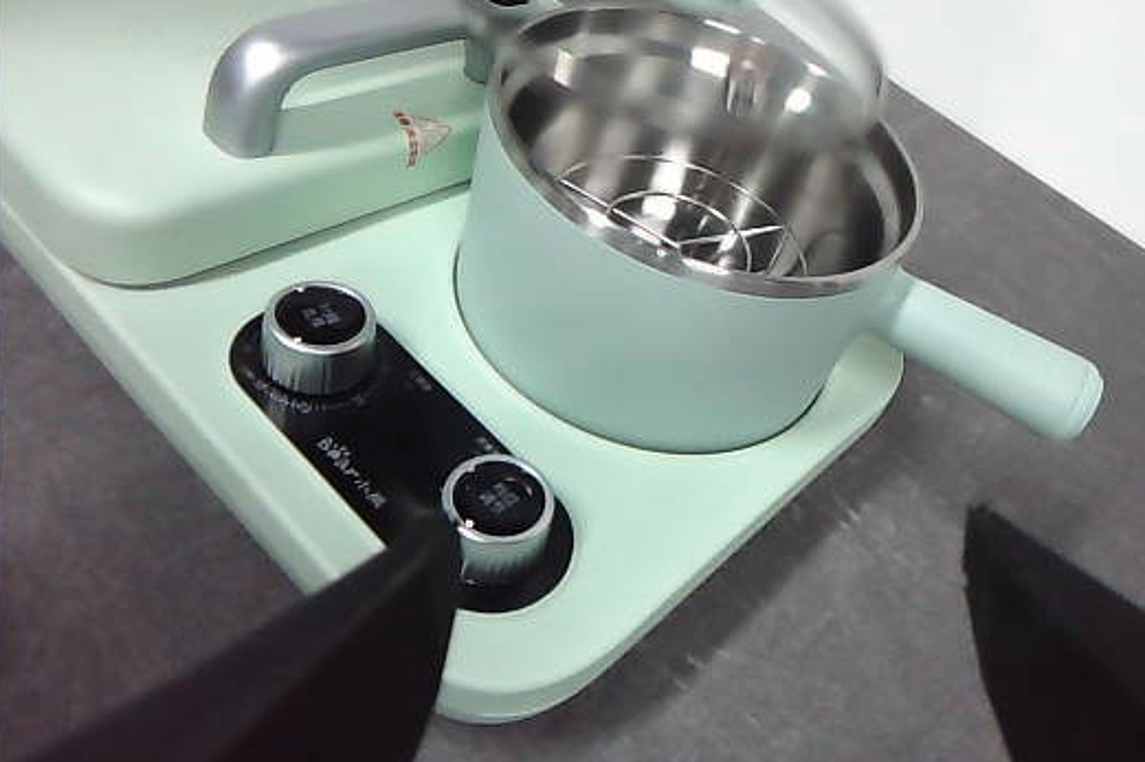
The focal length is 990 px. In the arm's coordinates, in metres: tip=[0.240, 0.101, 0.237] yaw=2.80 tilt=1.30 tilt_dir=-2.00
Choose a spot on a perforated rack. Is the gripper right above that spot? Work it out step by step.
Perforated rack: at (693, 211)
Going straight down, the gripper lands: below the image
Offset right in the image ≈ 0.025 m
Offset up in the image ≈ 0.260 m
Image right, in the arm's axes = (cos(yaw), sin(yaw)) = (cos(2.80), sin(2.80)) = (-0.942, 0.335)
Image up, in the arm's axes = (-sin(yaw), cos(yaw)) = (-0.335, -0.942)
Move = offset right × image right + offset up × image up = 0.025 × (-0.942, 0.335) + 0.260 × (-0.335, -0.942) = (-0.111, -0.237) m
New position = tip + move = (0.240, 0.101) + (-0.111, -0.237) = (0.129, -0.136) m
Distance to move = √((-0.111)² + (-0.237)²) = 0.262 m
Lined up (within 0.02 m)? 0.262 ≥ 0.02, so no
